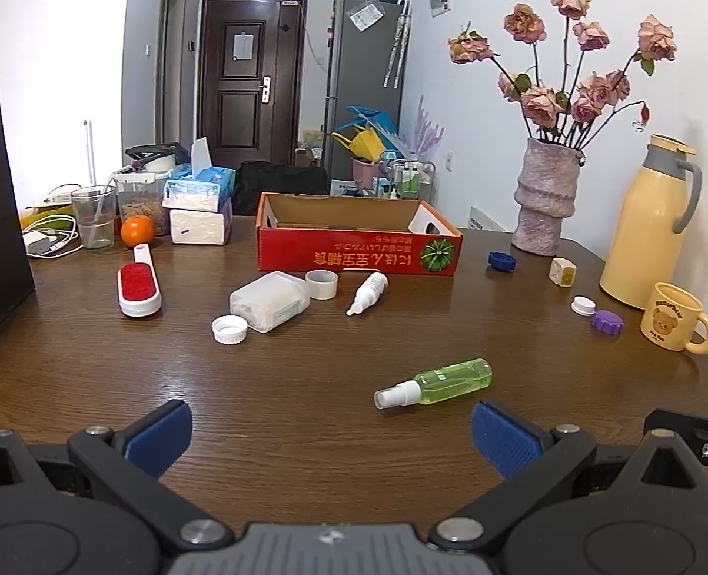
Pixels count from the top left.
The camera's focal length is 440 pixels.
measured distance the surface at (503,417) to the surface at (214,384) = 361 millimetres.
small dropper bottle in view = Yes.
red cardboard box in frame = Yes.
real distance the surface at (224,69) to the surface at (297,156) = 1360 millimetres.
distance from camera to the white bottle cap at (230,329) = 497 millimetres.
